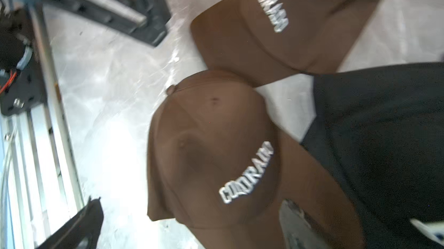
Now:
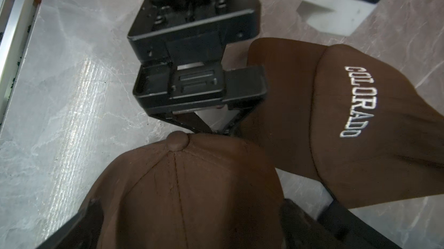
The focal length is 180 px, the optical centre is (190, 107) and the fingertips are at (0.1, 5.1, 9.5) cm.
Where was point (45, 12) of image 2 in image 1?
[66, 99]
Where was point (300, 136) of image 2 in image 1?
[256, 53]
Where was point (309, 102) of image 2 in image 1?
[245, 29]
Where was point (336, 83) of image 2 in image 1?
[251, 4]
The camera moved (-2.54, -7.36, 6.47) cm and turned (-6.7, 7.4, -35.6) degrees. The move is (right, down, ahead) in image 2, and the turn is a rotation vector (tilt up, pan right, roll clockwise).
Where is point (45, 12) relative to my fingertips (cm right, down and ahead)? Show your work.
Match in image 1: (66, 99)
Lens distortion: small, but non-square pixels can throw off triangulation
Depth by eye ≈ 19.3 cm
Right of the camera ≈ -15.6 cm
Down from the camera ≈ -9.5 cm
Offset = (right, down, depth) − fingertips = (-15.6, -9.5, 19.3) − (0.1, 5.1, 9.5) = (-15.7, -14.6, 9.8) cm
Would closing now pinch that exact spot? no
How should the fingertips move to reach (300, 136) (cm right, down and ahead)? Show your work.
Match in image 1: (256, 53)
Lens distortion: small, but non-square pixels can throw off triangulation
Depth by eye ≈ 20.2 cm
Right of the camera ≈ 12.3 cm
Down from the camera ≈ 3.0 cm
Offset = (right, down, depth) − fingertips = (12.3, 3.0, 20.2) − (0.1, 5.1, 9.5) = (12.2, -2.1, 10.7) cm
Would closing now pinch that exact spot? no
